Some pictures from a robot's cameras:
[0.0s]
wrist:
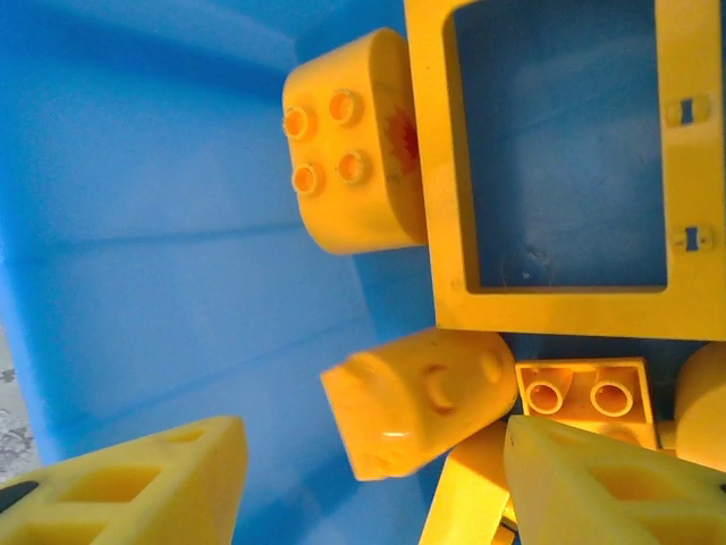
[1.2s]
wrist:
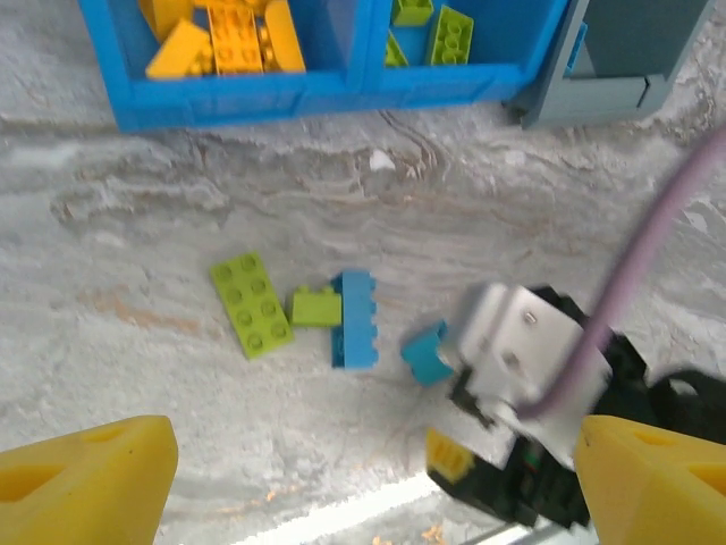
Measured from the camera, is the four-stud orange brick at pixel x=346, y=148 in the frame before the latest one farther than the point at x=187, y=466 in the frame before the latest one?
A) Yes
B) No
A
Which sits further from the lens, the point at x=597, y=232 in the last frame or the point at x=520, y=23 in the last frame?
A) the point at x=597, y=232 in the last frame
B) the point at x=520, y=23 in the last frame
A
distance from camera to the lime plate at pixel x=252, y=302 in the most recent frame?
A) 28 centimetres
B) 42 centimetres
A
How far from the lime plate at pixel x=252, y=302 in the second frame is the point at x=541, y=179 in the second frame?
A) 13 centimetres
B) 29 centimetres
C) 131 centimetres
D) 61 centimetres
B
